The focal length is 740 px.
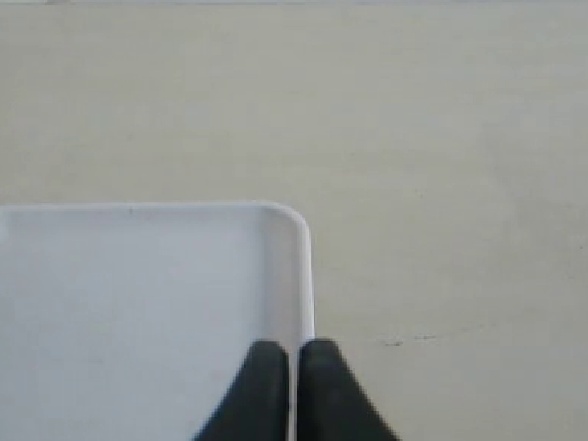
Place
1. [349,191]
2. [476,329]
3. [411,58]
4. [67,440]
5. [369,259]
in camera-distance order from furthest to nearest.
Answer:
[411,58]
[349,191]
[369,259]
[476,329]
[67,440]

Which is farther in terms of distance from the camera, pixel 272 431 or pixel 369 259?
pixel 369 259

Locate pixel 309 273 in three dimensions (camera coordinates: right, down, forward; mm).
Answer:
(8, 27, 385)

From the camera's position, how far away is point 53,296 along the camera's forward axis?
0.379 m

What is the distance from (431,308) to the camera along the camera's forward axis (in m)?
0.371

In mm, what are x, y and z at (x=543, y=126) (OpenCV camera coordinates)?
(168, -63, 500)

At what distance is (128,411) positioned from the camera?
12.81 inches

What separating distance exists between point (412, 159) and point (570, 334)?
158 millimetres

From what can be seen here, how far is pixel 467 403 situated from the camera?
0.327m

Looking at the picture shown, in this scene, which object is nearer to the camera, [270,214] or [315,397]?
[315,397]

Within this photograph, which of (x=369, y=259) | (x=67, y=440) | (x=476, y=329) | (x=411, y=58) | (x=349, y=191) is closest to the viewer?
(x=67, y=440)

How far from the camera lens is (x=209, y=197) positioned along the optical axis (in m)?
0.445

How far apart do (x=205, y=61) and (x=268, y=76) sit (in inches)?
2.23

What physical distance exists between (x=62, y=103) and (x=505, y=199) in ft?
1.018

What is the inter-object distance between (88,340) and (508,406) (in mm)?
193

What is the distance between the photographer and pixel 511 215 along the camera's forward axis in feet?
1.399

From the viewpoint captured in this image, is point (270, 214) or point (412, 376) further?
point (270, 214)

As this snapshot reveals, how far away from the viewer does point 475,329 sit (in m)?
0.360

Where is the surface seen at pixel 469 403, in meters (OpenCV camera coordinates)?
(0.076, 0.079, 0.327)

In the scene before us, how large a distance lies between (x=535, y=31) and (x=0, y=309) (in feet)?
1.525

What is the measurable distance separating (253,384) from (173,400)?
0.791ft

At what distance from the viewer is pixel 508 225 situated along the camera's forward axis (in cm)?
42.1

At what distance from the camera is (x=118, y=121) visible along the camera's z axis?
51.2cm
